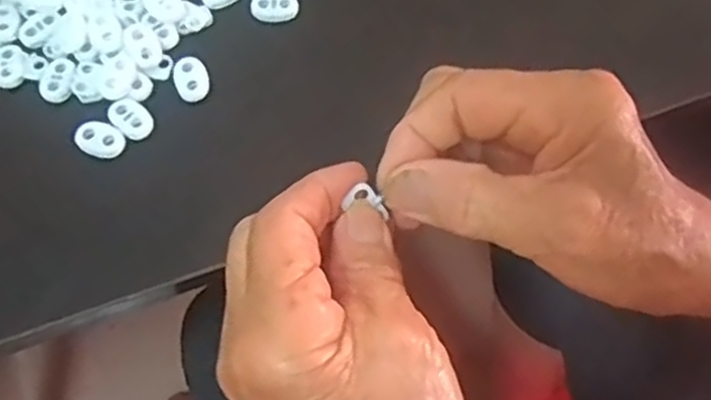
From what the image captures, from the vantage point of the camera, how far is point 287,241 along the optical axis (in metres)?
0.215

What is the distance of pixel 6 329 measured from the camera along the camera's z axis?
33.0 centimetres

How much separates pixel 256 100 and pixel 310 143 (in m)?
0.039

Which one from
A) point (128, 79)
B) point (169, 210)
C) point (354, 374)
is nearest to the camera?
point (354, 374)

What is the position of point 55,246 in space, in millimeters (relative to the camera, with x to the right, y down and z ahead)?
(-144, 23, 352)

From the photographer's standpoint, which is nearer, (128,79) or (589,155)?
(589,155)

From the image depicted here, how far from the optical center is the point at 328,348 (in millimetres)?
199

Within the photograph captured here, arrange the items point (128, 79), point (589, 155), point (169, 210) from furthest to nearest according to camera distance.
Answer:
point (169, 210) > point (128, 79) > point (589, 155)

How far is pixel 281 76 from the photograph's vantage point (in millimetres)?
414

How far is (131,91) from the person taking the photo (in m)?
0.337

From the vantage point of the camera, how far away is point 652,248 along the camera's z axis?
0.752ft

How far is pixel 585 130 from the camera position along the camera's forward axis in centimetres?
22.4

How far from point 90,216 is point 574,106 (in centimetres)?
24.6

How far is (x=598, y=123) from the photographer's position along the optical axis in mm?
223

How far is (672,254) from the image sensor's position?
23.1 centimetres

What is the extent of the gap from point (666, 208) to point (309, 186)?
112 mm

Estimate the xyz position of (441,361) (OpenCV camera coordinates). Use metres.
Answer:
(0.025, 0.047, 0.214)

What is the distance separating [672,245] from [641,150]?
1.27 inches

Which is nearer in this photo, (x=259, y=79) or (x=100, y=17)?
(x=100, y=17)

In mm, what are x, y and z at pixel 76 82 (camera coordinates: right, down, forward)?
(-130, -55, 341)

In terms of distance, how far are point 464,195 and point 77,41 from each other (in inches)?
8.47

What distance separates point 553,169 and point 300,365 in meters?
0.101

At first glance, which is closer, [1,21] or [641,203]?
[641,203]
